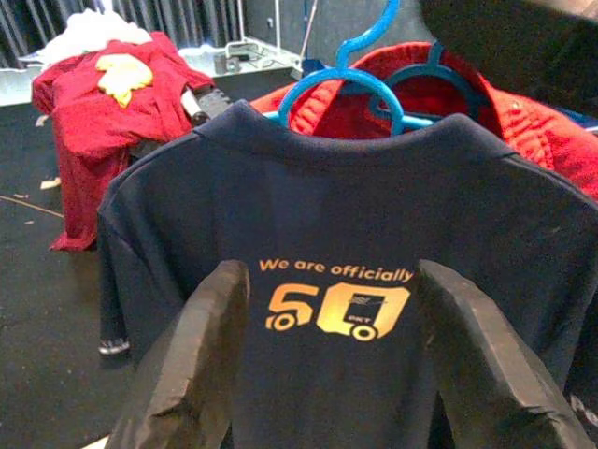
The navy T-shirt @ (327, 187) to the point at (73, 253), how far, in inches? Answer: Close to 52.0 in.
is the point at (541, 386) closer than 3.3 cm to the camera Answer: nope
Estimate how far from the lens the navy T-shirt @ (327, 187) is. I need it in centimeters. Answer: Maybe 24.4 cm.
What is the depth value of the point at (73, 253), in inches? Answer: Somewhere near 50.9 in.
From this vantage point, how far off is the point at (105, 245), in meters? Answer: Close to 0.268 m.
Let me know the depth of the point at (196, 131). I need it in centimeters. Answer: Looks like 23.7 cm.
